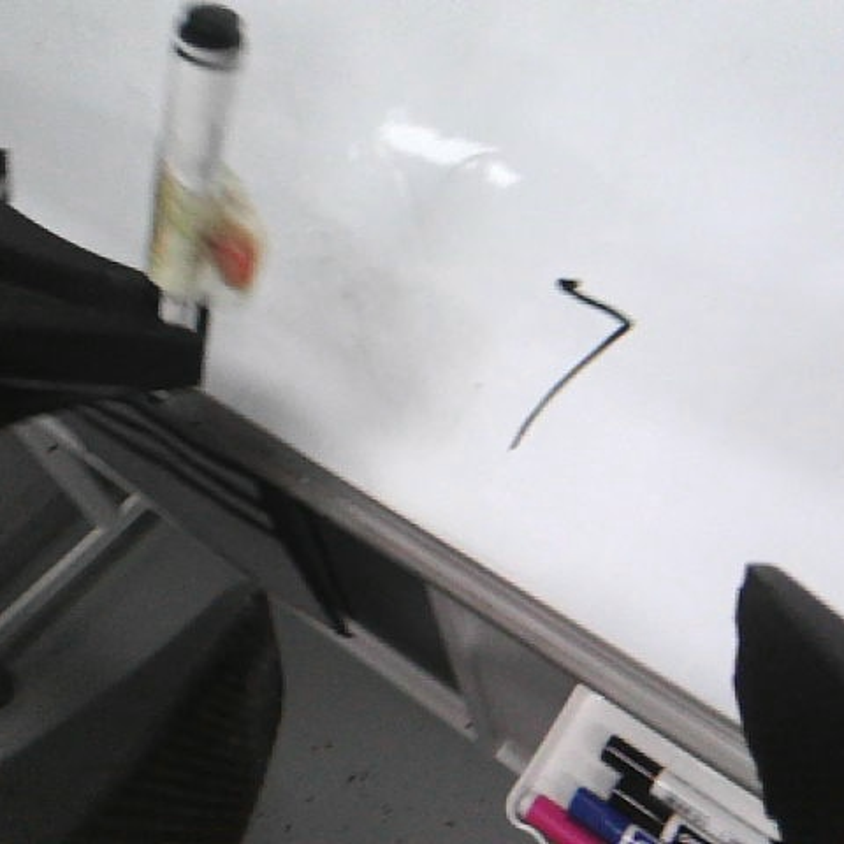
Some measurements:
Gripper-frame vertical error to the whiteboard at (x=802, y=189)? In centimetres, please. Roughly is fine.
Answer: Up: 4 centimetres
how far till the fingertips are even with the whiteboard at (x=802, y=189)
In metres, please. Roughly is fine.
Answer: ~0.17 metres
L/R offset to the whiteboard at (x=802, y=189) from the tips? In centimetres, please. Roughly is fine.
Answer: Right: 9 centimetres
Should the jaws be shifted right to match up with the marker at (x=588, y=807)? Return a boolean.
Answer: True
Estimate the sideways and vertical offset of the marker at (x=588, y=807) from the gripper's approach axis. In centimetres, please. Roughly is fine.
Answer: Right: 5 centimetres; down: 27 centimetres
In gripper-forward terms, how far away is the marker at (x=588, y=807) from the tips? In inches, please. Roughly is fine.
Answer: ~9 inches
